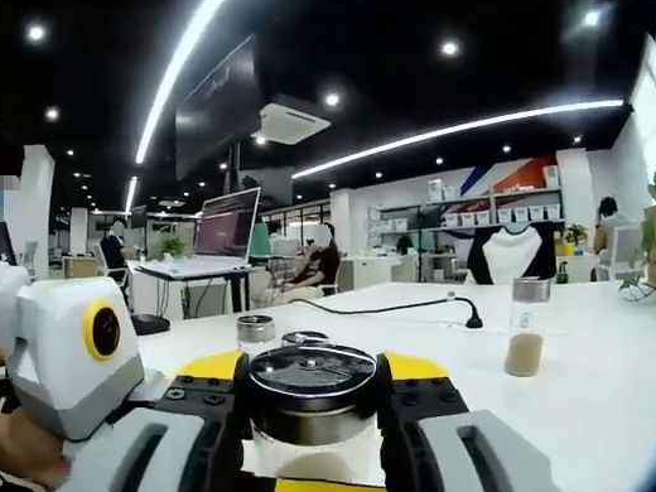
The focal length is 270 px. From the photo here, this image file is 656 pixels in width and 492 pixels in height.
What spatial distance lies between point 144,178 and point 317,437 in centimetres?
618.5

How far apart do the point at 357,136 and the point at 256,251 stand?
3.123m

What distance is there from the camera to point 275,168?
6.864 feet

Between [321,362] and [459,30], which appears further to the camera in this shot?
[459,30]

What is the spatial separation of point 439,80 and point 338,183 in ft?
11.716

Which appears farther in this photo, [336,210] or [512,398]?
[336,210]

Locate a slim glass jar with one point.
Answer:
(525, 327)

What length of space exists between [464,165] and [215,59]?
191.56 inches

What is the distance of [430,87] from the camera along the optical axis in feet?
9.129

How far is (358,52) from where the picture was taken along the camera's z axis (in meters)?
2.218

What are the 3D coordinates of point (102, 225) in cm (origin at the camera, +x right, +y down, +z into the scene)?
(-490.4, -40.9, 429.6)

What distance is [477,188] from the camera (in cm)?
460.6

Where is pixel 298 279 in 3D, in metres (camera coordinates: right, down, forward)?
(-0.272, 0.309, 2.443)

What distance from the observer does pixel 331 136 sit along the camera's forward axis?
418.8 centimetres

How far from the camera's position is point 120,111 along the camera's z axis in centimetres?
246.8

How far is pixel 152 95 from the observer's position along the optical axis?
237.5cm

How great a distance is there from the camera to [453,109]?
127.19 inches

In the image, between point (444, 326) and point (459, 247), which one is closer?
point (444, 326)
